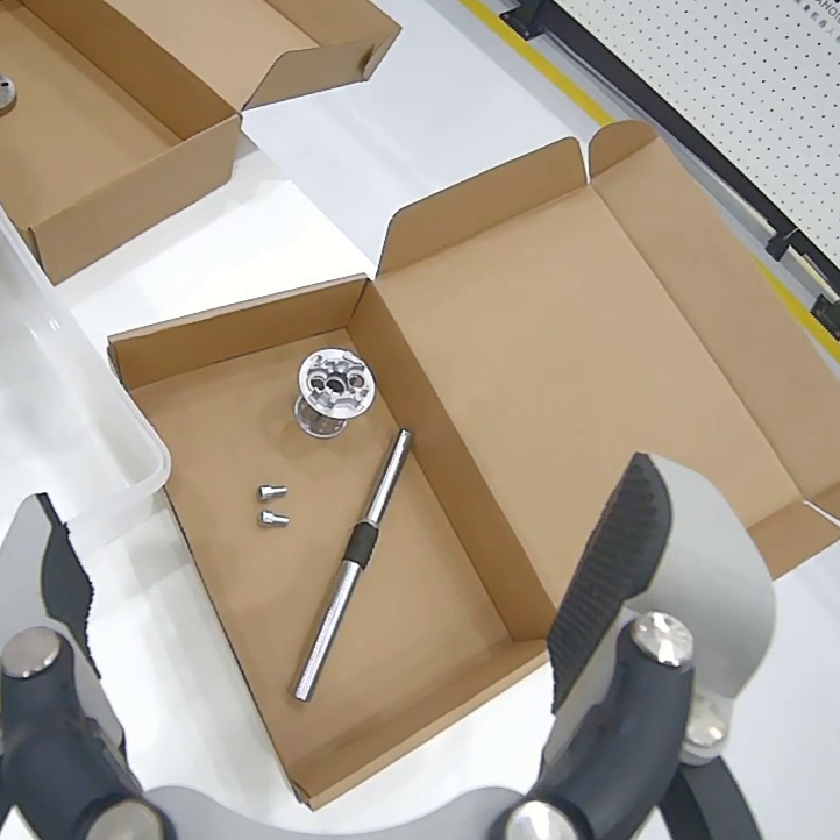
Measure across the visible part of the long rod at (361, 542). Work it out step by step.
True span: about 21.1 cm
Edges: (302, 700), (404, 429)
Span in the image = sqrt((404 - 302)^2 + (700 - 429)^2) = 290 px
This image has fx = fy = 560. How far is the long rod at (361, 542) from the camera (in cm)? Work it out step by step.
Distance from the camera = focal length * true span / span in the image = 560 * 21.1 / 290 = 40.7 cm
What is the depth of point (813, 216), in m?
1.574
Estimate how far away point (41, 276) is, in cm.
35.7
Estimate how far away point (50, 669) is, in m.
0.076
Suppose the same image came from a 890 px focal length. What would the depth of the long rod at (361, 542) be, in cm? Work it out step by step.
Distance from the camera = focal length * true span / span in the image = 890 * 21.1 / 290 = 64.8 cm
